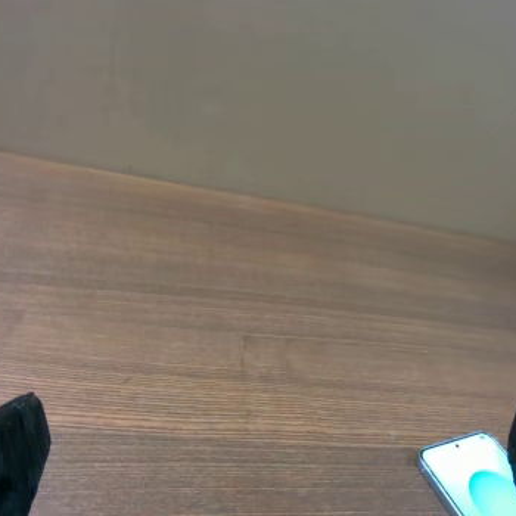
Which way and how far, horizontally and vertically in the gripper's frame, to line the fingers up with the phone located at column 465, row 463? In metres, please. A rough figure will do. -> Right: 0.12 metres; down: 0.20 metres.
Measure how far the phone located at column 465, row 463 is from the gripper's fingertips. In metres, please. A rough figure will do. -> Approximately 0.28 metres.
